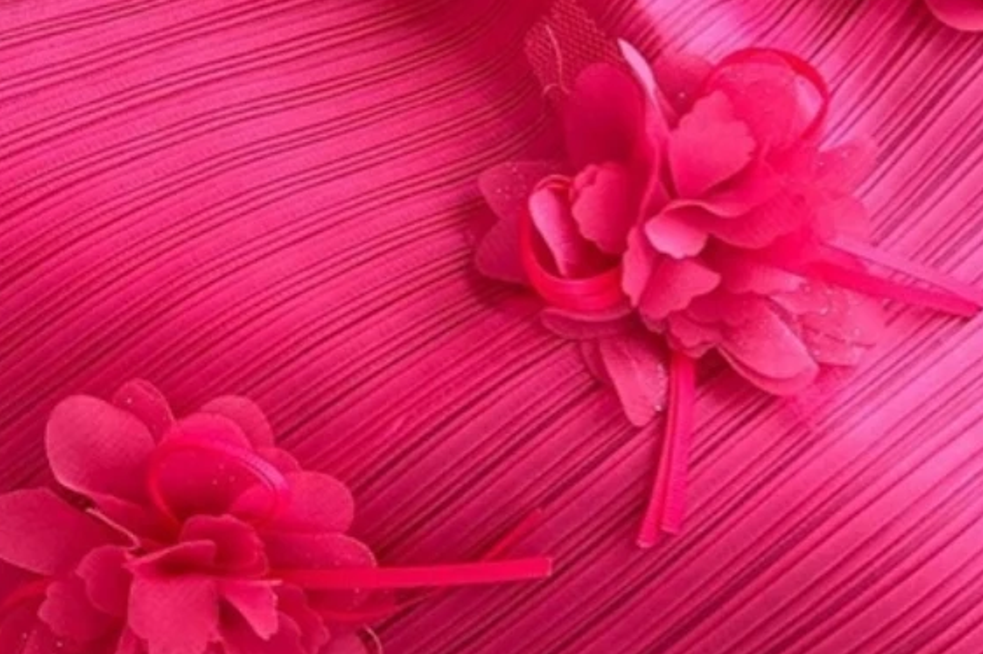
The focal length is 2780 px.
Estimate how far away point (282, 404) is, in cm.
48.8
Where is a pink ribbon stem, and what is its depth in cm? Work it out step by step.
Location: (420, 576)
Edge pixels: (273, 576), (550, 569)
Size in pixels = √((550 - 273)² + (576 - 569)²) = 277 px
Physical size ≈ 4.8 cm
Depth = focal length × physical size / size in pixels = 2780 × 4.8 / 277 = 48.2 cm
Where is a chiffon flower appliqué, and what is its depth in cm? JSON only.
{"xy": [188, 593], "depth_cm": 47.4}
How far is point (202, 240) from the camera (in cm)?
50.2
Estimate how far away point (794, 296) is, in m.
0.49
